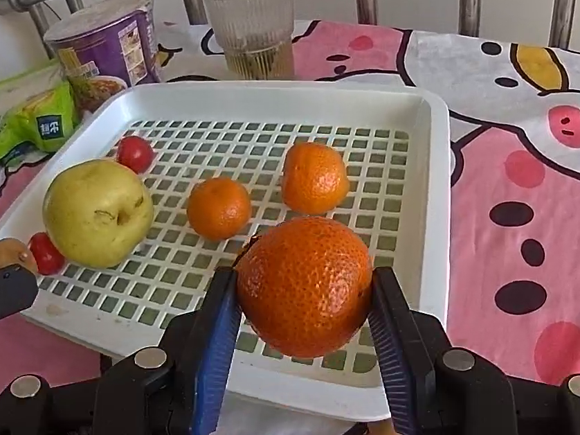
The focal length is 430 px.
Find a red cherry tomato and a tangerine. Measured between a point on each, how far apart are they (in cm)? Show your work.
Red cherry tomato: pixel (50, 261), depth ~ 24.9 cm
Tangerine: pixel (304, 276), depth ~ 10.3 cm
Difference across the image ~ 17.3 cm
Depth difference = 24.9 - 10.3 = 14.6 cm
Straight-line distance = sqrt(difference across the image**2 + depth difference**2) = sqrt(17.3**2 + 14.6**2) = 22.6 cm
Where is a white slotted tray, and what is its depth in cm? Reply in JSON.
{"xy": [204, 129], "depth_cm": 36.9}
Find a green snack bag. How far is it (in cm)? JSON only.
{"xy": [27, 111], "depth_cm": 36.6}
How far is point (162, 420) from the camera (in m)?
0.065
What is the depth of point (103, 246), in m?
0.231
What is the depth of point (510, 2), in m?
1.352
